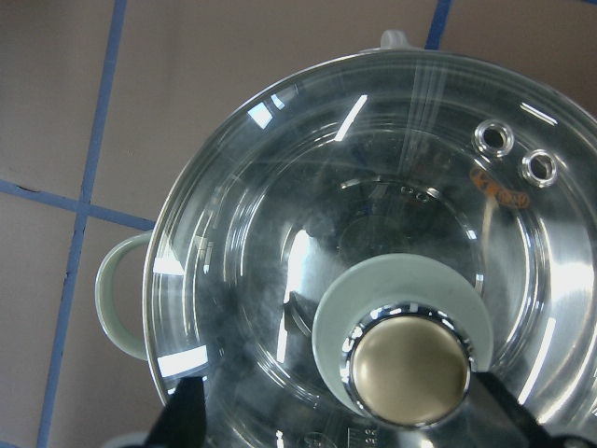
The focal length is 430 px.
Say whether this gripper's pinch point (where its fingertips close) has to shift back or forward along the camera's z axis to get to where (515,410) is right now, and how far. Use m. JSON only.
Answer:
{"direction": "back", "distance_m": 0.043}

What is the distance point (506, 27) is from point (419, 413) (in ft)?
0.927

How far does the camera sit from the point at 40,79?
1.164 feet

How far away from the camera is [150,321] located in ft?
0.710

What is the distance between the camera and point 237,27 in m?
0.331

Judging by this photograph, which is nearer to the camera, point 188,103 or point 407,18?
point 407,18

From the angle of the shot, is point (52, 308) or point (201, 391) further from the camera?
point (52, 308)

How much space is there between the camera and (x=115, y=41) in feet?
1.128

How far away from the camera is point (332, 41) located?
323 mm

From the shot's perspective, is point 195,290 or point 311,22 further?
point 311,22

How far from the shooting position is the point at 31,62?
354mm

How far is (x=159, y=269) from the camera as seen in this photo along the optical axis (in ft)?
0.711

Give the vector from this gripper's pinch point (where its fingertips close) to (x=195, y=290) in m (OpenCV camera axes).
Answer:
(-0.068, -0.022, 0.072)

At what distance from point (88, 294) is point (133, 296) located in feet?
0.136

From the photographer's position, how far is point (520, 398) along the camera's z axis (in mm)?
234

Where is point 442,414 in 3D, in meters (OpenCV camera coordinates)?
(0.046, 0.062, 0.141)

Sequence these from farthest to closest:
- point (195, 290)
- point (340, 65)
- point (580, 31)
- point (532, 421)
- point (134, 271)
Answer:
1. point (134, 271)
2. point (580, 31)
3. point (195, 290)
4. point (340, 65)
5. point (532, 421)

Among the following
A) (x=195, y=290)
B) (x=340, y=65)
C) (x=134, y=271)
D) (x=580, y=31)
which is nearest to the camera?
(x=340, y=65)

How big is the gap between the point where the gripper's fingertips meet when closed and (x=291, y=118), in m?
0.125

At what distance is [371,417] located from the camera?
0.476 ft

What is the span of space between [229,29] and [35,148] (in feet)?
0.623

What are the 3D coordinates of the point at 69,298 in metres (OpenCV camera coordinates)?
(-0.199, 0.064, 0.373)

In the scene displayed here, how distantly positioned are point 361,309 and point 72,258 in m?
0.303

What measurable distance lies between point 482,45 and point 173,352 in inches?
11.39

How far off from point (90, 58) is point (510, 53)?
322mm

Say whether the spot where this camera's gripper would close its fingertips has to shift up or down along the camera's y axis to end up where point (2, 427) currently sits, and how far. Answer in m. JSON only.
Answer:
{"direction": "down", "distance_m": 0.129}

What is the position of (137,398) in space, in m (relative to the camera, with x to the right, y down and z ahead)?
(-0.141, 0.150, 0.375)
